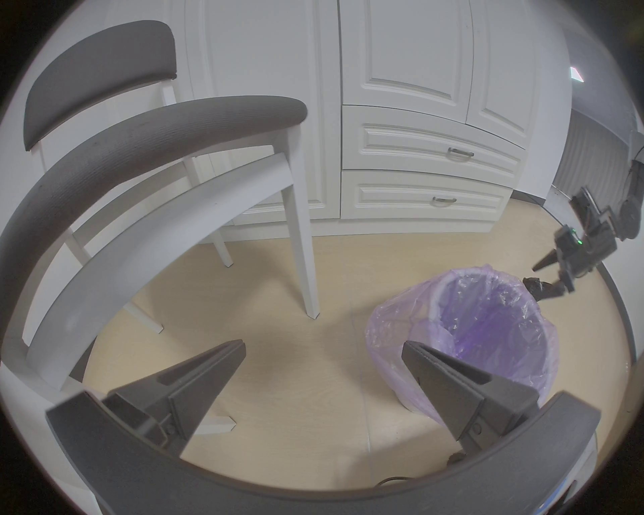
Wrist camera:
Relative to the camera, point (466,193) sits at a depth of 20.9 inches.
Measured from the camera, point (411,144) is 16.7 inches away.
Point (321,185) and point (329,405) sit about 23.0 inches from each other.
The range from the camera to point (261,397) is 11.9 inches.
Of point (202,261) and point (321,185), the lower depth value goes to point (321,185).
